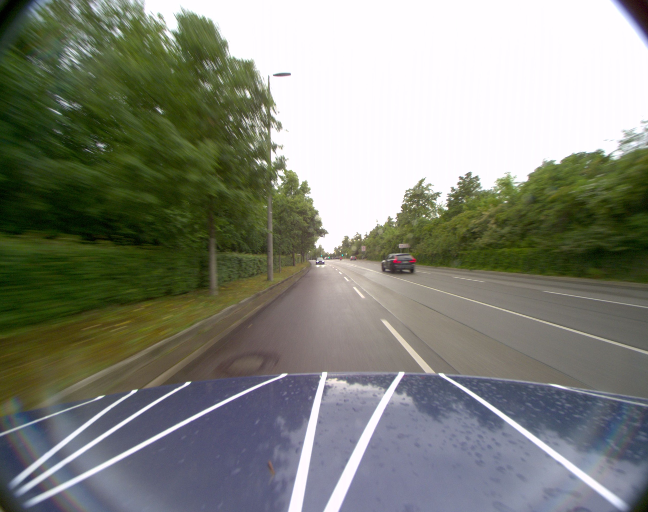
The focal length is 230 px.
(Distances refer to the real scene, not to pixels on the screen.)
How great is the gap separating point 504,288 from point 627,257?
438 centimetres

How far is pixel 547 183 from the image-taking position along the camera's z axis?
47.5ft

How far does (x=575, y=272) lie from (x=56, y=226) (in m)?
19.7

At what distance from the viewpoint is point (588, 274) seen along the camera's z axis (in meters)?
10.1

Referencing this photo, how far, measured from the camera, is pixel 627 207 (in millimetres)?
9000

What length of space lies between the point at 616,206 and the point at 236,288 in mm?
15452

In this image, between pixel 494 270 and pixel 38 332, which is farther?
pixel 494 270

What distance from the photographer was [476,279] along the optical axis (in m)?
13.3

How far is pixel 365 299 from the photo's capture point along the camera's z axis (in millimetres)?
8603

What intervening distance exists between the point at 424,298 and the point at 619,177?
11.3 meters

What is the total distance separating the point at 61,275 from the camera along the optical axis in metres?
3.56

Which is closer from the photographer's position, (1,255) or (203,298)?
(1,255)

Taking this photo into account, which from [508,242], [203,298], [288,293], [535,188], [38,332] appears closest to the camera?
[38,332]

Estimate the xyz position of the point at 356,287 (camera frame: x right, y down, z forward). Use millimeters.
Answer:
(1636, 1540, 12004)

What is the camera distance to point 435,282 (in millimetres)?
12870

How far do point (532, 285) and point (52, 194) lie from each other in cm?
1758

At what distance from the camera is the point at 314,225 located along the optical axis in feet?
88.2

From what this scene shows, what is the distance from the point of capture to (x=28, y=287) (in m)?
3.16

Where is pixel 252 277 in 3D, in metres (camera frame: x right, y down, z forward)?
(-3.94, 1.04, 12.28)

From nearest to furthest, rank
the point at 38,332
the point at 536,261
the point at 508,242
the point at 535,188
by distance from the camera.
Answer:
1. the point at 38,332
2. the point at 536,261
3. the point at 535,188
4. the point at 508,242

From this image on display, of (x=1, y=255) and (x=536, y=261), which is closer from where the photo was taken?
(x=1, y=255)

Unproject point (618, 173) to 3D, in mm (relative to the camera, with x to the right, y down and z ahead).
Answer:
(13791, -3985, 10693)

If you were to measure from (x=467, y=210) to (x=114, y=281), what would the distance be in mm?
26949
